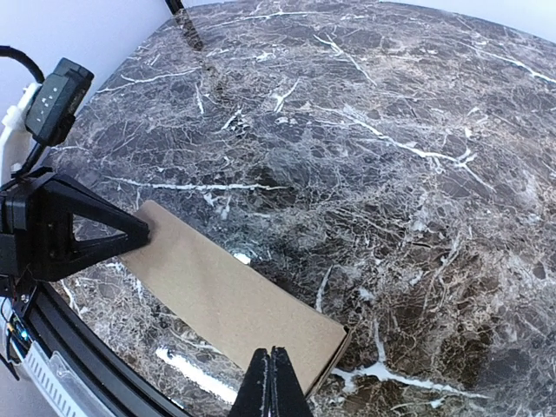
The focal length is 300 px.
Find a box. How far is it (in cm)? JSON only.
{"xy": [224, 300], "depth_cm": 16.9}
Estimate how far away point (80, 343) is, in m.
0.280
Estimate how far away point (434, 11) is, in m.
0.405
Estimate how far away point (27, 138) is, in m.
0.141
